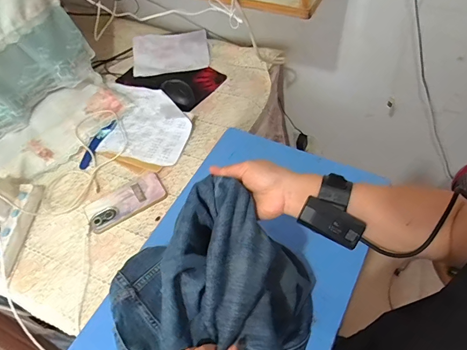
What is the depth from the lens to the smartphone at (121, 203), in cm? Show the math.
Edges: (88, 223), (162, 182)
Real size across the view: about 18.0 cm
Size in pixels = sqrt((162 - 88)^2 + (223 - 182)^2) = 85 px
Focal length: about 350 px
Depth = focal length * real size / size in pixels = 350 * 18.0 / 85 = 74.1 cm
